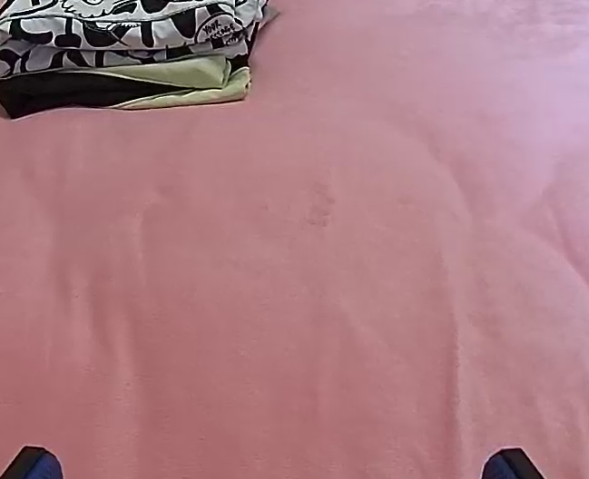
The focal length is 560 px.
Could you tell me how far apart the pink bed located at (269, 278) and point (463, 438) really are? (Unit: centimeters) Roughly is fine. 17 cm
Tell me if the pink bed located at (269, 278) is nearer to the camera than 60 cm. yep
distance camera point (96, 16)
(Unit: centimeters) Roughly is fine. 52 cm
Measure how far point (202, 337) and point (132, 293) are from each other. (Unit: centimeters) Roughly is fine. 6 cm
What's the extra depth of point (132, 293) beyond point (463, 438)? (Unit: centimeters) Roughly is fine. 6 cm
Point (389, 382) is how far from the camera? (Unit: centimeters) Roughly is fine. 33 cm
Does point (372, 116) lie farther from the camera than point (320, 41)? nope
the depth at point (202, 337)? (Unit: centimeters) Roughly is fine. 34 cm
